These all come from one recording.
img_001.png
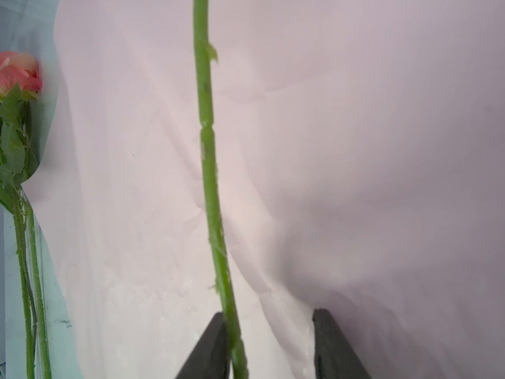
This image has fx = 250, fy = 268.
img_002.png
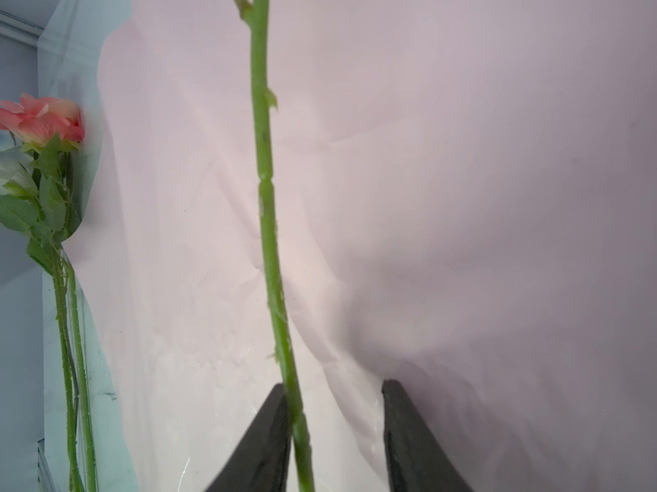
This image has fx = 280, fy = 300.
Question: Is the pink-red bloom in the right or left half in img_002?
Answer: left

